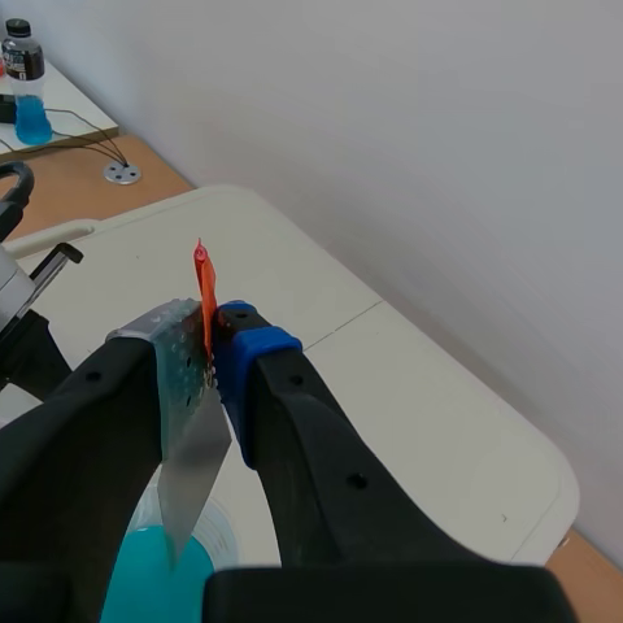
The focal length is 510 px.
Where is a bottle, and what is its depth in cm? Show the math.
Pixel: (22, 51)
Opposite edges: (11, 84), (43, 78)
Span in pixels = √((43 - 11)² + (84 - 78)²) = 33 px
Real span ≈ 5.9 cm
Distance from the camera = focal length × real span / span in pixels = 510 × 5.9 / 33 = 91.2 cm
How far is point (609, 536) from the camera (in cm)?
65.9
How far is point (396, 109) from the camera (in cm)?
63.1
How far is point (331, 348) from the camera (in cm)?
52.9
